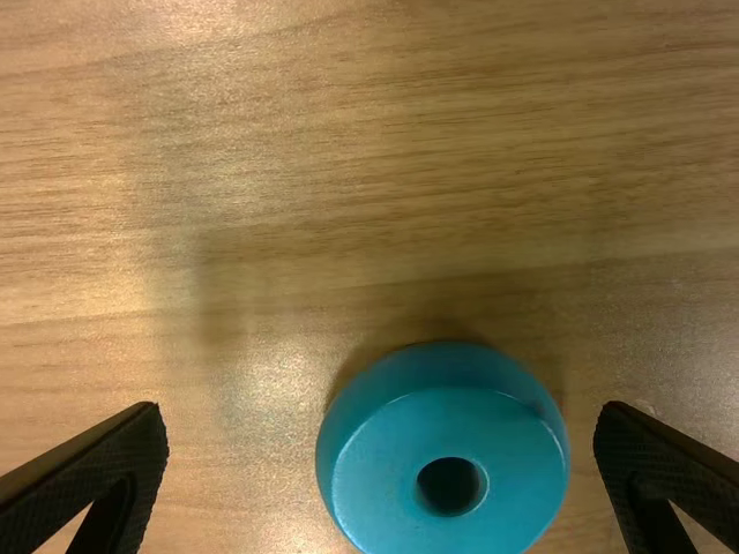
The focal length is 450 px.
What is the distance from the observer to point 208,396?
0.386ft

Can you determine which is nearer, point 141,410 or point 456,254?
point 141,410

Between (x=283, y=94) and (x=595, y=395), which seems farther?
(x=595, y=395)

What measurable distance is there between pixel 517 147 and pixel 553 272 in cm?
3.2

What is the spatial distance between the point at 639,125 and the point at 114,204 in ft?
0.39

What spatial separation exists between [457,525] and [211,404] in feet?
0.23

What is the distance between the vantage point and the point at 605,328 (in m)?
0.12

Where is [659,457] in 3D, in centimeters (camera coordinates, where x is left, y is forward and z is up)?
(-4.2, 6.6, -2.7)

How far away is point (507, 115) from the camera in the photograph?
9.9 centimetres

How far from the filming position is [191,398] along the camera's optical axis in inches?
4.64

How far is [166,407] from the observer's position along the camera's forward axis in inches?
4.66

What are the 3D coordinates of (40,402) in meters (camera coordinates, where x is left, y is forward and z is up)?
(0.087, 0.117, -0.033)

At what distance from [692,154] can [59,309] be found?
15.4 centimetres

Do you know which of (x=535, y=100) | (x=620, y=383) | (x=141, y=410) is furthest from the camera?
(x=620, y=383)

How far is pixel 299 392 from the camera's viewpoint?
0.388 feet

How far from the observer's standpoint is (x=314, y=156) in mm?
100

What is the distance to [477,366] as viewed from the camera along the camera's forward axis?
10.4cm

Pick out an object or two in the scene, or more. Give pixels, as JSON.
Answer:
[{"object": "light blue ring", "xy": [445, 463]}]
